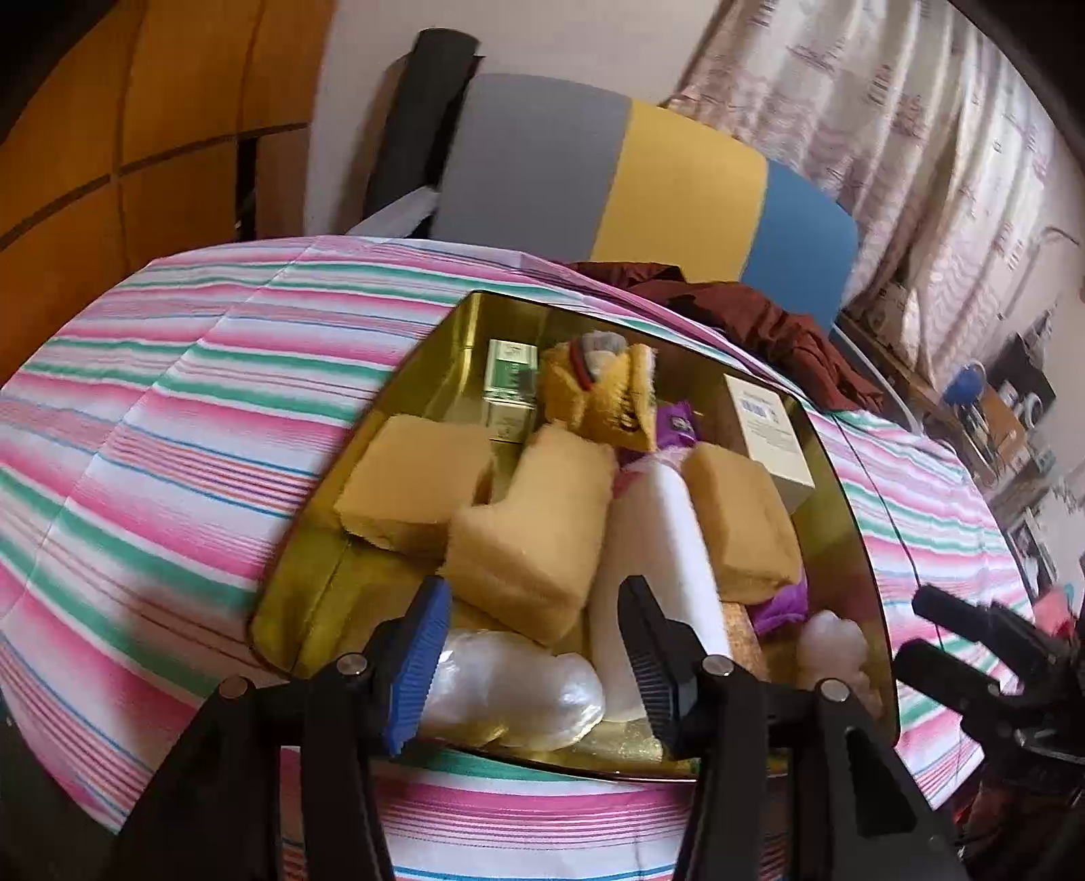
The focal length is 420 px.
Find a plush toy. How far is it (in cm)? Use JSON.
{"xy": [599, 393], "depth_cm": 20.6}
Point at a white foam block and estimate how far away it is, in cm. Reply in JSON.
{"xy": [654, 543], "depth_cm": 15.2}
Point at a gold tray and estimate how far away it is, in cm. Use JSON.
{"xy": [317, 535], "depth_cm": 14.4}
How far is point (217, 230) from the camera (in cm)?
61.0
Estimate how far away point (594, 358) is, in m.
0.206
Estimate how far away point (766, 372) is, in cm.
42.3
